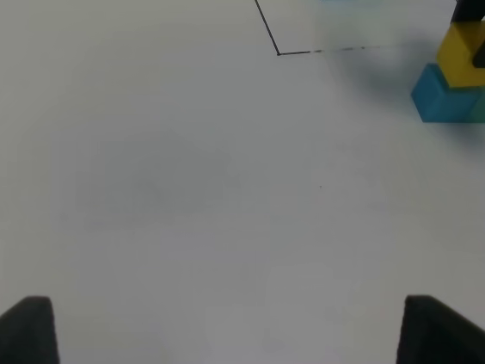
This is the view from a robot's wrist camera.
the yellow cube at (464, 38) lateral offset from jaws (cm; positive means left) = -20.5
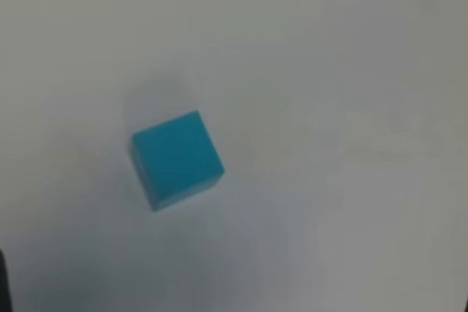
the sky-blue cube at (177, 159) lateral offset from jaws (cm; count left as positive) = 3.0
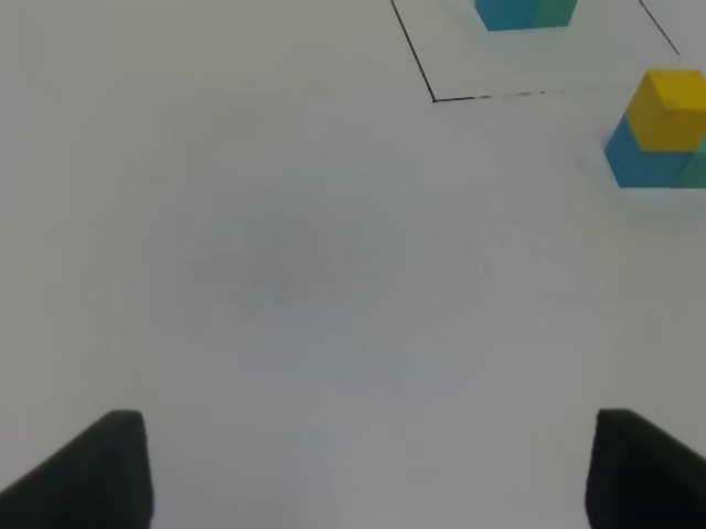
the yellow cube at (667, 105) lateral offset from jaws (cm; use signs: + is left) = -20.2
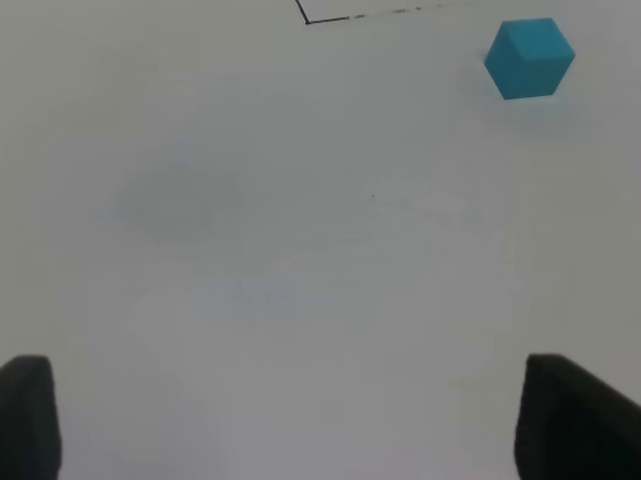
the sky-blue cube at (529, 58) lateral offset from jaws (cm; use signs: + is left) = -17.2
